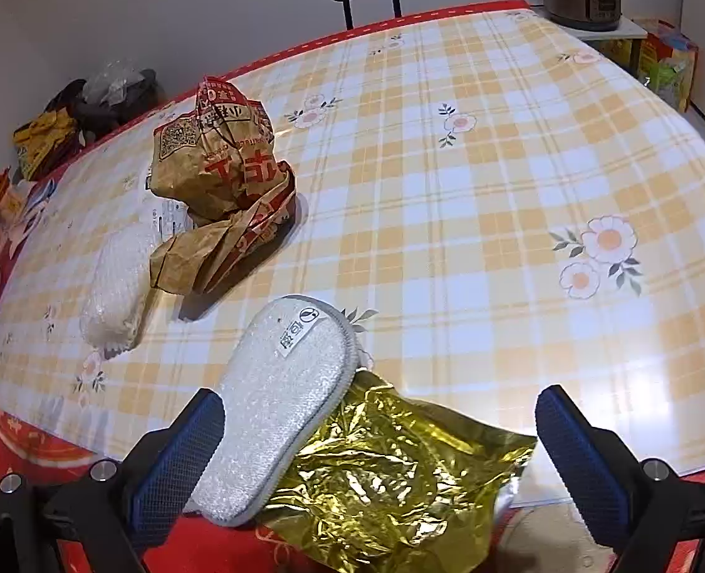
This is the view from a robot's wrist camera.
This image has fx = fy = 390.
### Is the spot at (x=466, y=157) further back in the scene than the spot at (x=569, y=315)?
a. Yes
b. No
a.

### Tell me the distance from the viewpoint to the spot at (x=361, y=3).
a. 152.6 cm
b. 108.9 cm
b.

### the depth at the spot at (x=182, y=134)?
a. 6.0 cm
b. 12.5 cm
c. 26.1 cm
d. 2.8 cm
c.

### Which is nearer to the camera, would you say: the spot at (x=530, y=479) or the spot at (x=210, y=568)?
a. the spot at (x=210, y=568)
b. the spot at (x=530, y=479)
b.

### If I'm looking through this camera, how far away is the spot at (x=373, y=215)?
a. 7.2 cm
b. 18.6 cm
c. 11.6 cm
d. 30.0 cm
d.

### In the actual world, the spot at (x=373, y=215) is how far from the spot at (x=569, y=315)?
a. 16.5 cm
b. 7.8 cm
a.

